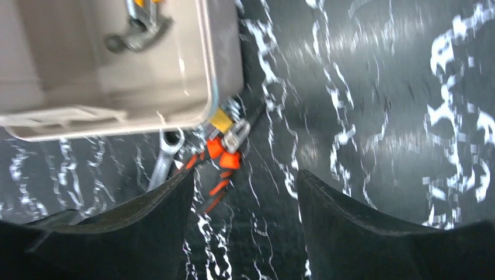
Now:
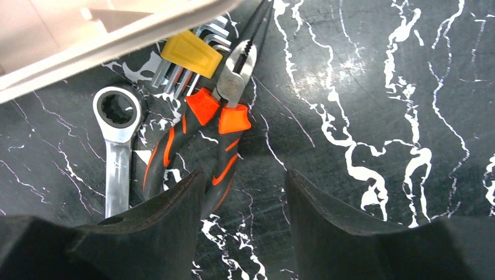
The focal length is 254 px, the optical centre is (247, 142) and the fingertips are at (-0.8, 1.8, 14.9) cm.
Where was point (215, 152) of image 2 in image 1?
[217, 175]
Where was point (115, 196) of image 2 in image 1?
[155, 183]
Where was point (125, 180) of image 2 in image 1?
[163, 175]
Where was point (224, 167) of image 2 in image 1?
[217, 186]
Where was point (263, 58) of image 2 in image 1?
[256, 130]
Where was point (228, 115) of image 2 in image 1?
[227, 156]
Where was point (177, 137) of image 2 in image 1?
[196, 160]
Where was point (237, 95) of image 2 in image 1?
[235, 147]
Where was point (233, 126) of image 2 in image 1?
[228, 164]
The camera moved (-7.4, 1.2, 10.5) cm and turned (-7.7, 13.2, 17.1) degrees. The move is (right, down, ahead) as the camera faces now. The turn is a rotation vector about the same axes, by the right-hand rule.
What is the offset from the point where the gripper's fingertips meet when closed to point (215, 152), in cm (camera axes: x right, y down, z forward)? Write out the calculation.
Same point in image 1: (217, 175)
Lens distortion: small
With the camera's turn undone = (217, 175) rotated by (7.7, -13.2, -17.1) degrees = (163, 158)
Disparity in x = 163 - 215 = -52 px
Pixels from centre = 163 - 247 = -84 px
Depth = (focal length * move right - pixels from centre * move ahead) / disparity = (254 * (-7.4) - (-84) * 10.5) / (-52) = (-1879.6 - (-882)) / (-52) = -997.6 / (-52) = 19.2 cm
Right of the camera = (x - centre x) * depth / focal length = (215 - 247) * 19.2 / 254 = -2.4 cm
Down from the camera = (y - centre y) * depth / focal length = (152 - 142) * 19.2 / 254 = 0.8 cm
Offset = (right, down, depth) - fingertips = (-2.4, 0.8, 19.2) - (-0.8, 1.8, 14.9) = (-1.6, -1.0, 4.3) cm
Between the fingers? no
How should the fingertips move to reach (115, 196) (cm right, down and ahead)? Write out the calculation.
Same point in image 1: (155, 183)
Lens distortion: small, but the shift is too small to rely on once the turn is undone
Estimated depth ≈ 20.1 cm
Right of the camera ≈ -10.6 cm
Down from the camera ≈ 4.3 cm
Offset = (right, down, depth) - fingertips = (-10.6, 4.3, 20.1) - (-0.8, 1.8, 14.9) = (-9.8, 2.5, 5.2) cm
Between the fingers? no
